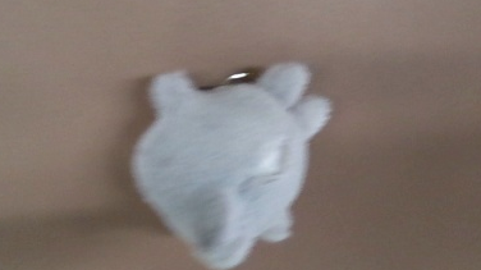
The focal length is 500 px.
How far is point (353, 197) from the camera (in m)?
0.330
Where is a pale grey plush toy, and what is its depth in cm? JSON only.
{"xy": [220, 159], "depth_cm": 23.5}
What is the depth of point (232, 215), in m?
0.229
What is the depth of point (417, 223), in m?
0.351
